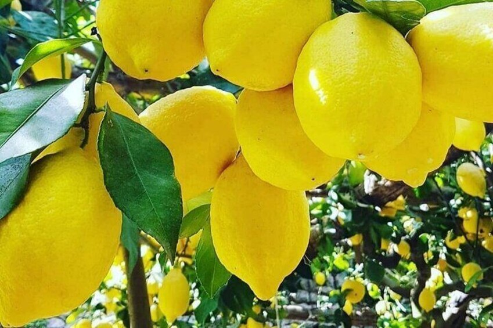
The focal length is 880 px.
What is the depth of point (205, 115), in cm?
59.4
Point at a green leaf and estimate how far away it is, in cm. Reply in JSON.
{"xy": [141, 178], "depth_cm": 51.9}
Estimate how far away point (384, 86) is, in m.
0.45
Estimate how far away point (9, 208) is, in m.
0.50
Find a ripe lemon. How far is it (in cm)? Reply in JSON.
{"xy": [357, 87], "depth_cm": 45.4}
